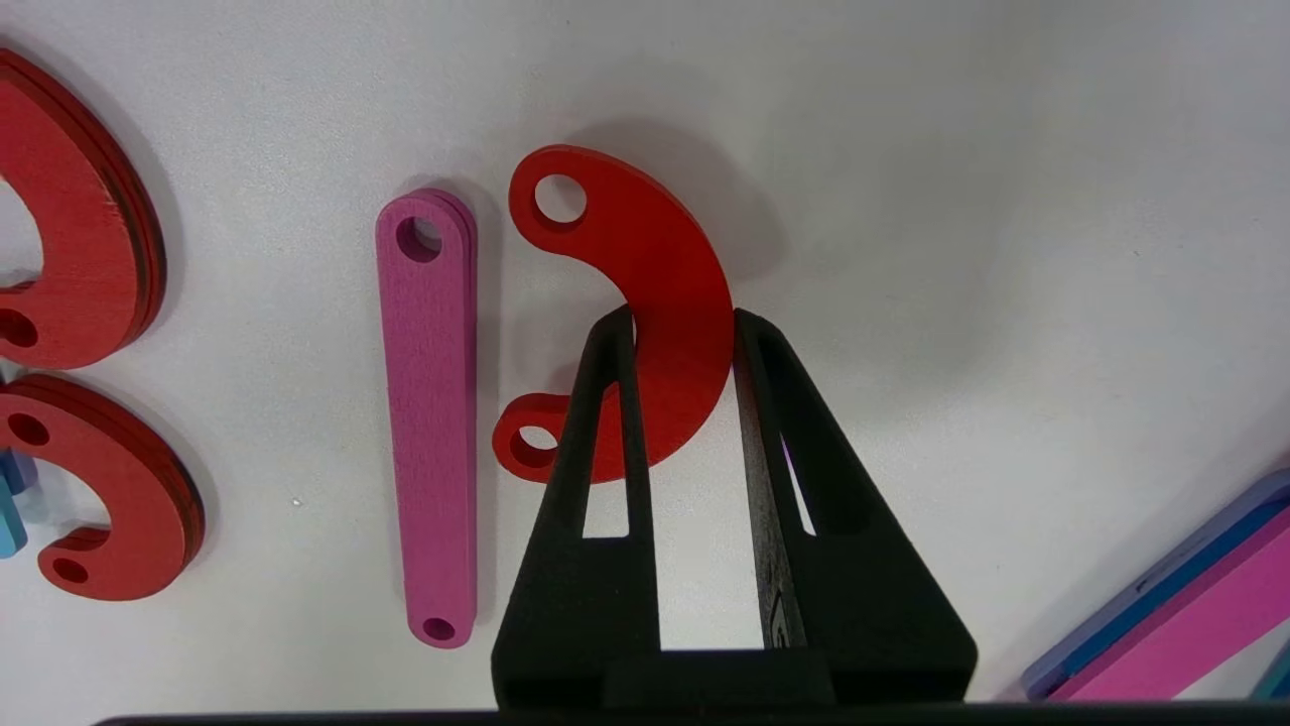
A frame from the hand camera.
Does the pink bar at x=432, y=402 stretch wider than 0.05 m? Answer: No
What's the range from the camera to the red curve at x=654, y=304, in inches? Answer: 4.8 in from the camera.
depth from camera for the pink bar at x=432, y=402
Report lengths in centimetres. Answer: About 14.4 cm.
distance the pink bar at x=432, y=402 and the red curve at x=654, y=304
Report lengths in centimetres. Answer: The distance is about 5.7 cm.
